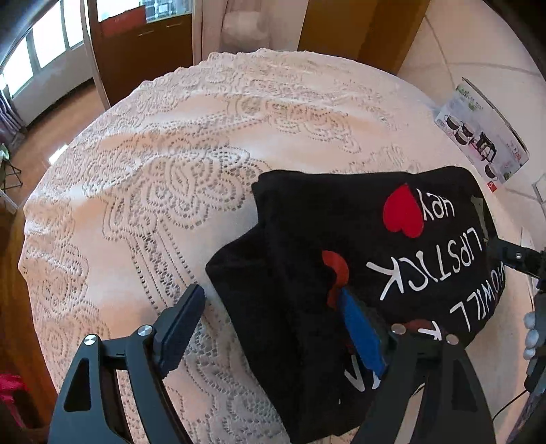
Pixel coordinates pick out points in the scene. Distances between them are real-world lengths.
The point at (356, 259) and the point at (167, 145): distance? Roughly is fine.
Estimated: 19cm.
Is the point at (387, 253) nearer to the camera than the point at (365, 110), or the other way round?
Pretty sure it's the point at (387, 253).
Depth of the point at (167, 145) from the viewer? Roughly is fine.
Looks like 17cm.
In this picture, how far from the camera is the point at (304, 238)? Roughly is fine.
The point at (304, 238) sits about 12cm away.
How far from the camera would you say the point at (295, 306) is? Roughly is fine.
It's roughly 11cm from the lens.
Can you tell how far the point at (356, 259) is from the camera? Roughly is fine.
I'd estimate 12cm.
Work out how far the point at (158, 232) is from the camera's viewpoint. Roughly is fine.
Somewhere near 13cm.
